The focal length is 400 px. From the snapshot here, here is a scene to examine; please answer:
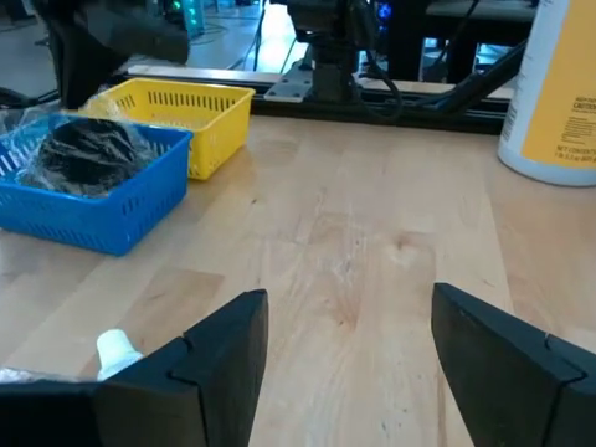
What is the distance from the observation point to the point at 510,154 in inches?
15.28

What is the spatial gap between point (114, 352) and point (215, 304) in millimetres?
64

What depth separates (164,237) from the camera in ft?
1.049

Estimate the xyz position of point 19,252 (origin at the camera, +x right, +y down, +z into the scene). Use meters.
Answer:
(-0.212, 0.022, 0.310)

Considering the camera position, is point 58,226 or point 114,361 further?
point 58,226

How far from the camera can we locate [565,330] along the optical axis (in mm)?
236

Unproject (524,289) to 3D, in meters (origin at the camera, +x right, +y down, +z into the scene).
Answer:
(0.152, 0.045, 0.263)

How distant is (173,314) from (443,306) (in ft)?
0.654

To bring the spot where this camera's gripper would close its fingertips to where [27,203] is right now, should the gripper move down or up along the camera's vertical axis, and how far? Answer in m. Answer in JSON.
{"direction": "up", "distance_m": 0.035}

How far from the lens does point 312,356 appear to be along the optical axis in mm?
228

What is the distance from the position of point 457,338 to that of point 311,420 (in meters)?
0.135

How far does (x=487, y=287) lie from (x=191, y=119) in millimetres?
353

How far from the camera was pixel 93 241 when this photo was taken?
0.971 ft

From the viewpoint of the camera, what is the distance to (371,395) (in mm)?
207

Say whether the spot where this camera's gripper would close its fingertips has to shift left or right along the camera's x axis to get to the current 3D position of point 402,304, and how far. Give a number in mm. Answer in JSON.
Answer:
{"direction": "right", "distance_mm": 54}

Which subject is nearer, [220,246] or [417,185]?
[220,246]

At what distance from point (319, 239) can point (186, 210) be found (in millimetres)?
121

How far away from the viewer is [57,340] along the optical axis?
0.794ft

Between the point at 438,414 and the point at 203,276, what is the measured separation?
0.564 ft

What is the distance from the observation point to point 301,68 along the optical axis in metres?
0.589

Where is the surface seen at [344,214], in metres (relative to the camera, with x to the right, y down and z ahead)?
(0.039, -0.008, 0.339)

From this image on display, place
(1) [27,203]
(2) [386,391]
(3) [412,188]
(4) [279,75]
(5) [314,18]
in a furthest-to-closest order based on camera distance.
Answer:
1. (4) [279,75]
2. (5) [314,18]
3. (3) [412,188]
4. (1) [27,203]
5. (2) [386,391]

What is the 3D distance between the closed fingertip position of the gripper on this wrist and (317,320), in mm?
145

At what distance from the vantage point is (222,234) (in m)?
0.321

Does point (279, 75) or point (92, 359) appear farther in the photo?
point (279, 75)

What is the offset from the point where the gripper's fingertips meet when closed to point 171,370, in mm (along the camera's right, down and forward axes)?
(-33, 2, -47)

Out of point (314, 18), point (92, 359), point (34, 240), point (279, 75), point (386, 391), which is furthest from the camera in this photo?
point (279, 75)
